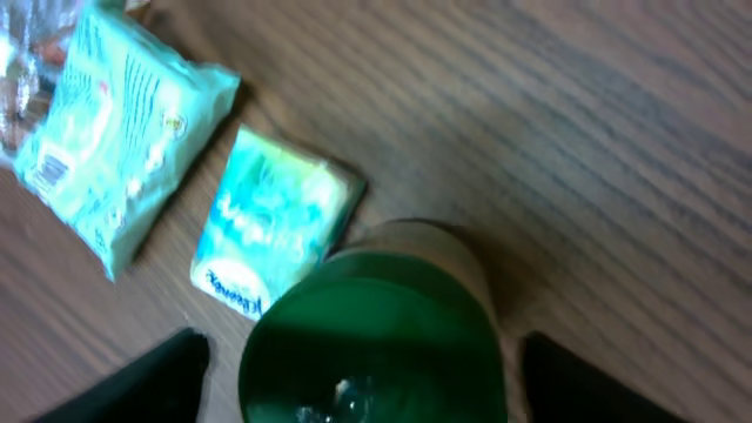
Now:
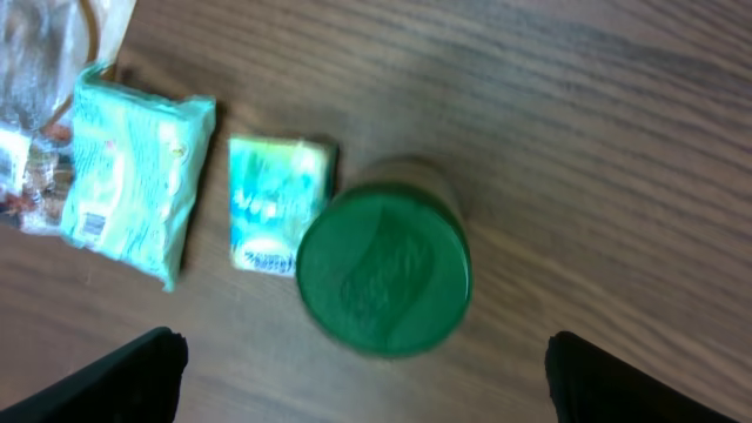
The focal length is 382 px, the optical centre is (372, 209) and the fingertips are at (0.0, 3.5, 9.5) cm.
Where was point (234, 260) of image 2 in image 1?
[192, 275]
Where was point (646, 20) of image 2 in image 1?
out of view
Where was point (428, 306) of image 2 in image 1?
out of view
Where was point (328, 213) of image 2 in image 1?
[318, 285]
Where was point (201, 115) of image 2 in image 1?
[218, 90]
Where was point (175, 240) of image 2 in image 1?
[136, 224]
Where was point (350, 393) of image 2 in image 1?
out of view
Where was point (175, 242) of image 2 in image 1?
[135, 227]
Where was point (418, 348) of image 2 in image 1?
out of view
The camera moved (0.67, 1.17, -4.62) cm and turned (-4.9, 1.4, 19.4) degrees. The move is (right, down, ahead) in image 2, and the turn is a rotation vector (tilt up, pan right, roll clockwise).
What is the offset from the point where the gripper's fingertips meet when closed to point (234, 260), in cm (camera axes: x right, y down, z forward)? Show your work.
Match in image 1: (192, 275)
Lens distortion: small
Without the rotation = (192, 275) rotated by (4.9, -1.4, -19.4) degrees = (211, 300)
Parallax in y = 300 - 260 = 40 px
Pixels from centre = 300 - 209 = 91 px
Depth = (focal length * move down - pixels from centre * move ahead) / parallax = (382 * 1.17 - 91 * (-4.62)) / 40 = (446.94 - (-420.42)) / 40 = 867.36 / 40 = 21.7 cm
Right of the camera = (x - centre x) * depth / focal length = (234 - 372) * 21.7 / 382 = -7.8 cm
Down from the camera = (y - centre y) * depth / focal length = (260 - 209) * 21.7 / 382 = 2.9 cm
Offset = (right, down, depth) - fingertips = (-7.8, 2.9, 21.7) - (0.0, 3.5, 9.5) = (-7.8, -0.6, 12.2) cm
Would the fingertips close on that exact spot? no
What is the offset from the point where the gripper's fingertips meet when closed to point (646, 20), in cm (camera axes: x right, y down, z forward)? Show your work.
Match in image 1: out of view, so can't triangulate
Estimated depth ≈ 17.5 cm
Right of the camera ≈ 12.7 cm
Down from the camera ≈ -8.8 cm
Offset = (right, down, depth) - fingertips = (12.7, -8.8, 17.5) - (0.0, 3.5, 9.5) = (12.7, -12.3, 8.0) cm
Would the fingertips close on that exact spot? no
